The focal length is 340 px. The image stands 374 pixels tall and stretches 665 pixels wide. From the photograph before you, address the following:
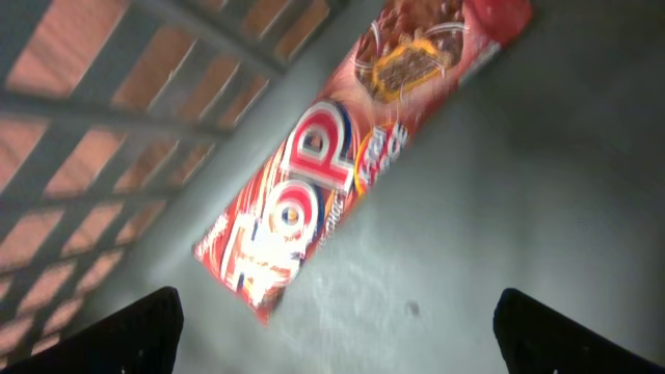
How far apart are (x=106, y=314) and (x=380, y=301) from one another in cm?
15.0

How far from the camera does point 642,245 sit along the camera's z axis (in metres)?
0.134

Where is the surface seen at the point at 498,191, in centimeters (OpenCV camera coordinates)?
(6.9, 0.2, 14.3)

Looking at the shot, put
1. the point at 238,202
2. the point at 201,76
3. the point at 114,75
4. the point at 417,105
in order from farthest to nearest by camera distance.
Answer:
the point at 238,202 → the point at 417,105 → the point at 201,76 → the point at 114,75

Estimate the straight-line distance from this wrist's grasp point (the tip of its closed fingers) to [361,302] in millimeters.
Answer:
71

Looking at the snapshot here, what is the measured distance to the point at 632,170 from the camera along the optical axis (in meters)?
0.132

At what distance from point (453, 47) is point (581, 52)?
5.2 cm

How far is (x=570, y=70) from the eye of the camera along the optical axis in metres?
0.132

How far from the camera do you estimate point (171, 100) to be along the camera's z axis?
0.105 meters

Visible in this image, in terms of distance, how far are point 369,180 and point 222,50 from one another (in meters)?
0.071

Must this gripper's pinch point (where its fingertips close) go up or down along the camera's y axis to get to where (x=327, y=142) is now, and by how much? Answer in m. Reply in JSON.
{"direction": "up", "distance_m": 0.052}

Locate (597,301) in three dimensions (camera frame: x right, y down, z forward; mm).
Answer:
(110, 48, 140)

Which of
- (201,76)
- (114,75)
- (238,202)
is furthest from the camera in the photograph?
(238,202)

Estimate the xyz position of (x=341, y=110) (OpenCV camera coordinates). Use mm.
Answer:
(2, -31, 135)

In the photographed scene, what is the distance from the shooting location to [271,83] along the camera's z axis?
0.139m

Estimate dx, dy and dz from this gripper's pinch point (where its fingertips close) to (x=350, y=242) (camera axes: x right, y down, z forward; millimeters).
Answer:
(8, -8, 64)

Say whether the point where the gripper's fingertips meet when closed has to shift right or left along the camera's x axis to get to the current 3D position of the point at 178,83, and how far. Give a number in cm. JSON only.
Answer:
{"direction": "left", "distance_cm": 4.7}

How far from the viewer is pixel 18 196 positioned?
90mm

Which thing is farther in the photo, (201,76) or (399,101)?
(399,101)

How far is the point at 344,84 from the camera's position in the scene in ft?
0.440

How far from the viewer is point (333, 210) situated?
141 mm

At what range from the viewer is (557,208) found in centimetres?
13.9

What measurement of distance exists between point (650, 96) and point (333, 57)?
4.87 inches

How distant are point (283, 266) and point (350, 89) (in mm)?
80

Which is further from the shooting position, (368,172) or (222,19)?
(368,172)

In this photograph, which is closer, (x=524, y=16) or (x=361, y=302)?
(x=524, y=16)

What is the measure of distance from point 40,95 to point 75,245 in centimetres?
7.6
